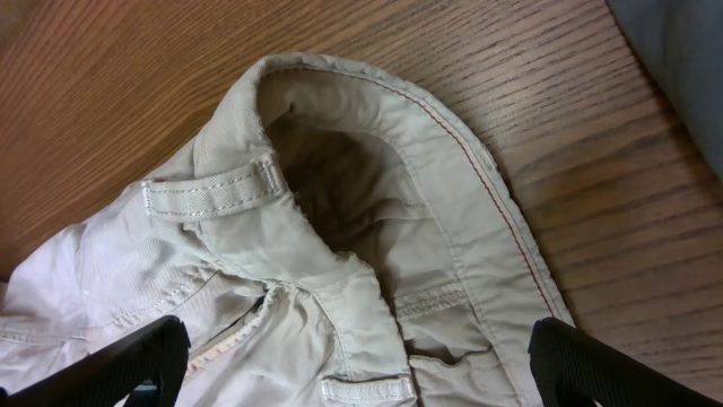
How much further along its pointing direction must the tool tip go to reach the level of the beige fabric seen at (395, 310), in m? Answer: 0.072
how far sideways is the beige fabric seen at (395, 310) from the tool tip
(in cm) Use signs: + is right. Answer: 1.8
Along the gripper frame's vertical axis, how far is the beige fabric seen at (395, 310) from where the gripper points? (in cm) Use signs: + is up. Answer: -5.4
